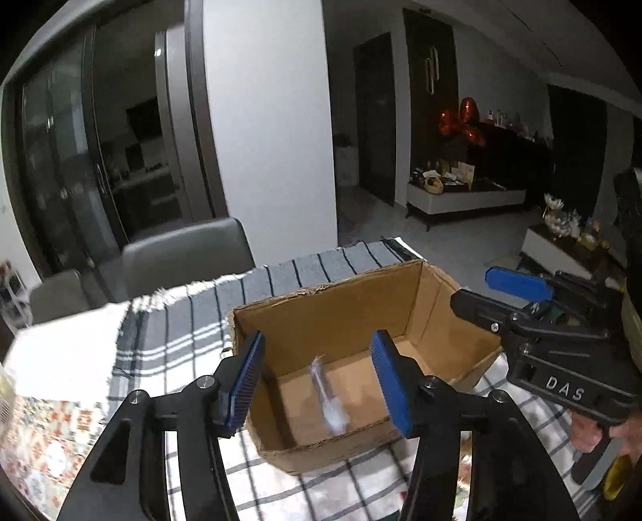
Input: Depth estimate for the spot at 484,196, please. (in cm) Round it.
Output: Approx. 212 centimetres
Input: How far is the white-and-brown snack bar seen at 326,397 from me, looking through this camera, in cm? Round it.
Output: Approx. 28 centimetres
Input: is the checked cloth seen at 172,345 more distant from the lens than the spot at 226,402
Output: Yes
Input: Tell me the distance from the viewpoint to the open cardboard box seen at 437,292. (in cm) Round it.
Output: Approx. 27 centimetres
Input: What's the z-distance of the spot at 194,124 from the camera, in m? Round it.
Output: Approx. 0.93 metres
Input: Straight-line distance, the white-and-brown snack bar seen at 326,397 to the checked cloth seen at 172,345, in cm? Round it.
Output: Approx. 29 centimetres
